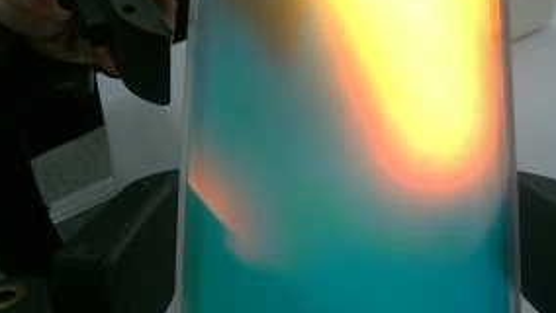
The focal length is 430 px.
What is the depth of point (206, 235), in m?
0.079
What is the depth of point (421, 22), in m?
0.083
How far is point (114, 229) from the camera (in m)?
0.067
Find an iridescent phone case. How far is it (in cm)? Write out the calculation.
Location: (349, 290)
Endpoints: (185, 176), (511, 176)
Size in the image = 511 - 185 = 326 px
Physical size: about 6.1 cm
Depth = focal length * physical size / size in the image = 430 * 6.1 / 326 = 8.0 cm
